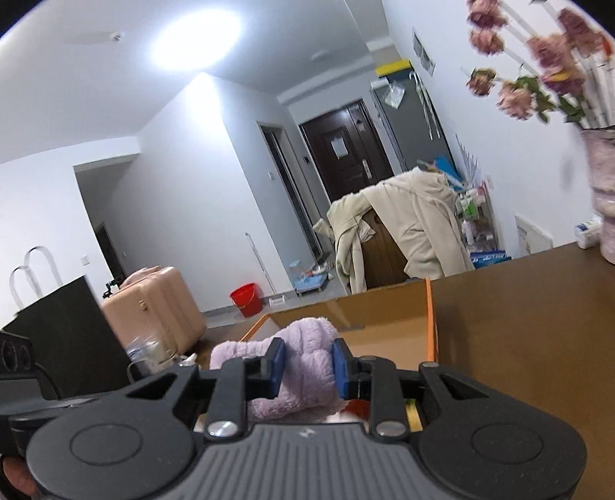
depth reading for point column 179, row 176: 2.94 meters
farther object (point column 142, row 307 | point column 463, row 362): point column 142, row 307
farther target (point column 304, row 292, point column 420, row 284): point column 304, row 292
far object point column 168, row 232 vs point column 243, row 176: point column 168, row 232
